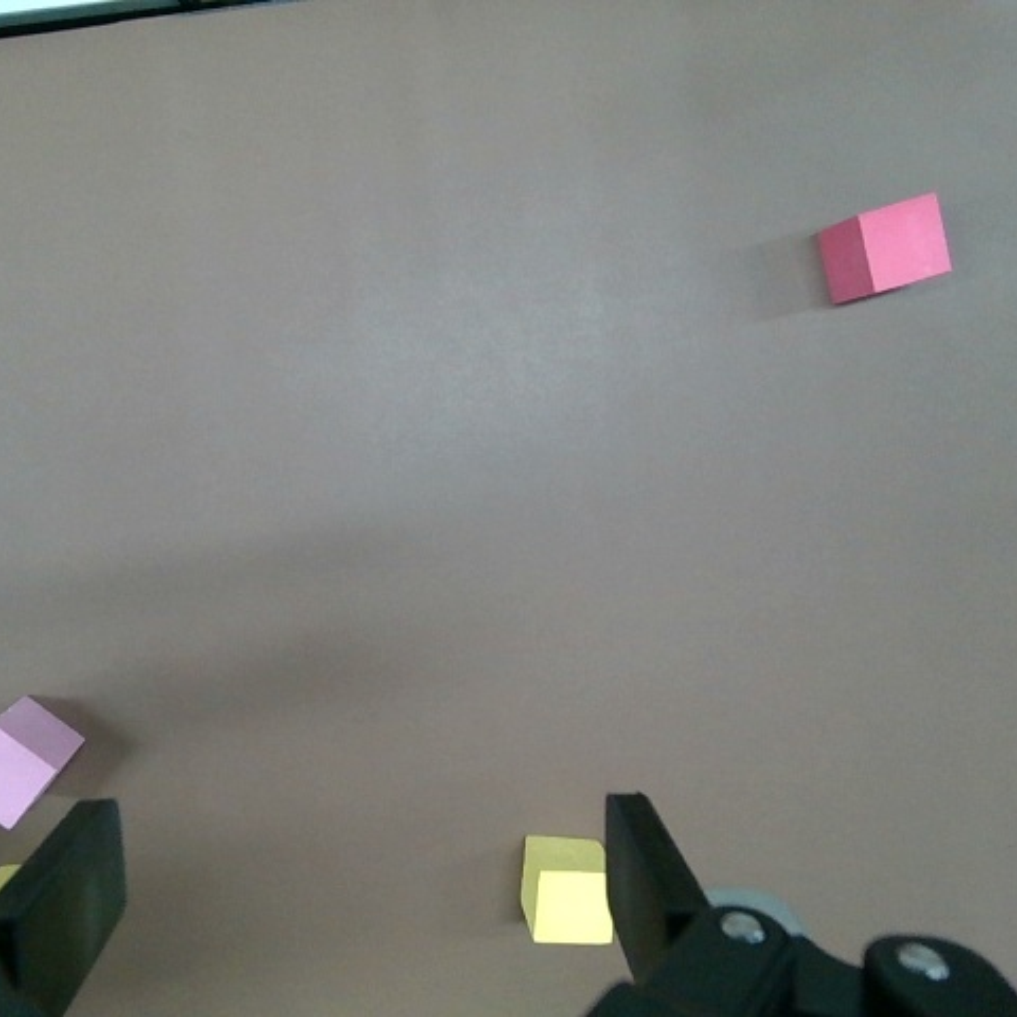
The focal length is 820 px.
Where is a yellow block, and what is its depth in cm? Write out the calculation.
Position in the image: (564, 895)
Opposite edges: (566, 837), (566, 941)
Span in pixels = 941 - 837 = 104 px
Real span ≈ 7.8 cm
Distance = focal length · real span / span in pixels = 820 · 7.8 / 104 = 61.5 cm
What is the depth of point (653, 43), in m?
0.64
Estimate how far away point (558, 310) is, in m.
0.65
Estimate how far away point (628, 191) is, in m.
0.65
